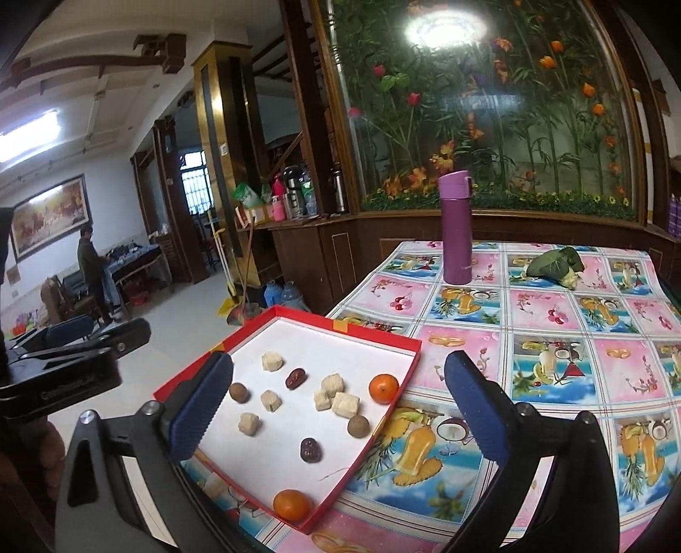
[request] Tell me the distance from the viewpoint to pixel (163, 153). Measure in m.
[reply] It's about 2.601 meters away.
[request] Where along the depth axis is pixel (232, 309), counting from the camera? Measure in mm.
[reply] Maybe 2224 millimeters.
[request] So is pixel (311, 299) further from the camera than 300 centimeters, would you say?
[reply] no
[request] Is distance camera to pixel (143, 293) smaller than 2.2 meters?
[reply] no
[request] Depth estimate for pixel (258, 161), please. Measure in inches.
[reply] It's 78.0 inches away.
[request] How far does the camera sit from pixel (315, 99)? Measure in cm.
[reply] Approximately 142.4 centimeters.
